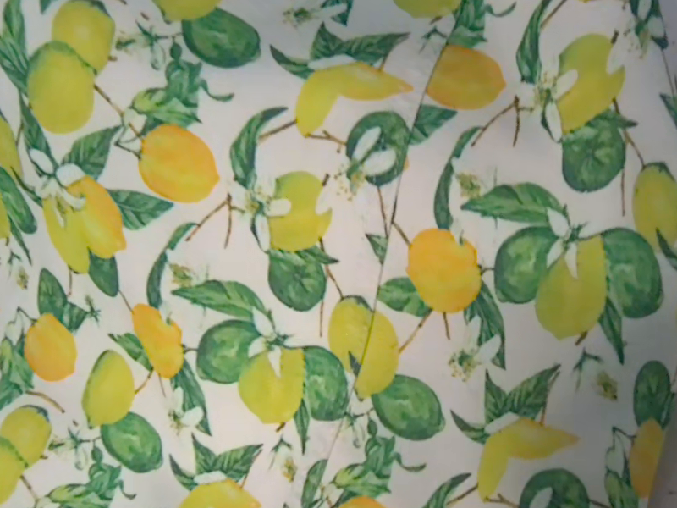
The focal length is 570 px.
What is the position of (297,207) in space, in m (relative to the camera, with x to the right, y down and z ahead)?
(-0.010, -0.012, 0.184)

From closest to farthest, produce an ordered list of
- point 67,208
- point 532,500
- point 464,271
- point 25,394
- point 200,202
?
1. point 532,500
2. point 464,271
3. point 200,202
4. point 67,208
5. point 25,394

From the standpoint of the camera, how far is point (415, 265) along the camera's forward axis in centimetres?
16.6

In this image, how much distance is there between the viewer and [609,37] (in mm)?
166

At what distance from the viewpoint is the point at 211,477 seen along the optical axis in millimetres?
198

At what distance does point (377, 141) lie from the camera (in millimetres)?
176

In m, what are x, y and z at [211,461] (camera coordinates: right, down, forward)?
(-0.040, 0.065, 0.198)

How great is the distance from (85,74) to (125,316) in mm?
70

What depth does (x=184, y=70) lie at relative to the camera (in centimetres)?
20.1

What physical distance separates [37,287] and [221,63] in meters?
0.110

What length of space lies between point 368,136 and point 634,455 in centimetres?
11.5

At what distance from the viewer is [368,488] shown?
0.525 feet

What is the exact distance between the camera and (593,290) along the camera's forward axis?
0.476 ft

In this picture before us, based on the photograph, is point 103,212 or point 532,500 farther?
point 103,212

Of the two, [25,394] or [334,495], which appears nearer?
[334,495]

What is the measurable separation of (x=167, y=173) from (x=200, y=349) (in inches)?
2.03

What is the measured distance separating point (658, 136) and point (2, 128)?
0.216 meters

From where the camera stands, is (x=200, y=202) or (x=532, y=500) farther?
(x=200, y=202)

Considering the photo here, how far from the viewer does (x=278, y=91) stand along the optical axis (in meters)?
0.191

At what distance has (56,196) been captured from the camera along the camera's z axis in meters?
0.230

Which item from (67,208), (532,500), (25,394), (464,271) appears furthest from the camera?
(25,394)

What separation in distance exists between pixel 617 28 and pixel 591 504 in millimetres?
130

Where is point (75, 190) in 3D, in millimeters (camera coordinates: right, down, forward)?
(-81, -16, 223)
